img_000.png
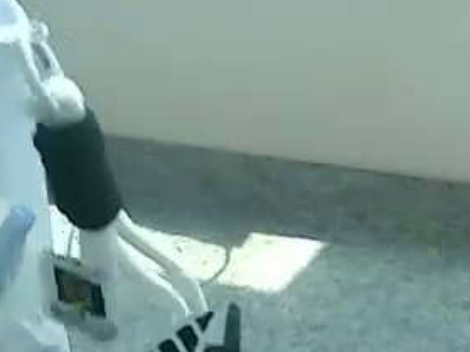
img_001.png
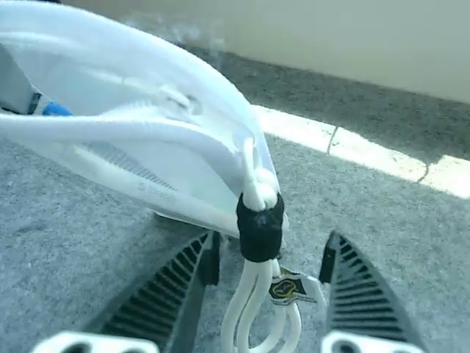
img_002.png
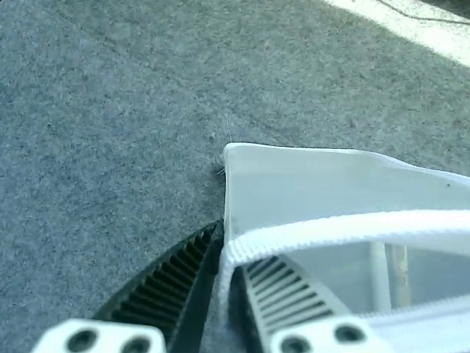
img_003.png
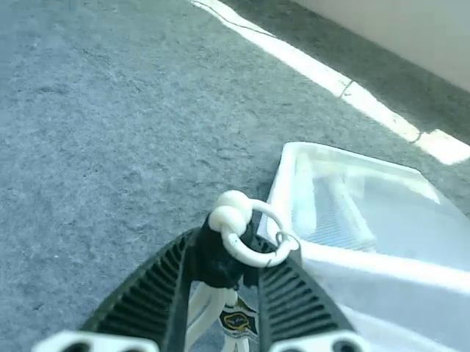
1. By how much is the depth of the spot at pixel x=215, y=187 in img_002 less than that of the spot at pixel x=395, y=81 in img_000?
22.2 centimetres
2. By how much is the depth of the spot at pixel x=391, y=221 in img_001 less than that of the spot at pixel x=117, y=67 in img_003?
6.8 centimetres
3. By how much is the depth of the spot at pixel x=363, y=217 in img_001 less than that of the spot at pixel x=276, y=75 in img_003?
9.4 centimetres
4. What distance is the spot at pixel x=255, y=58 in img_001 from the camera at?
50.3 centimetres
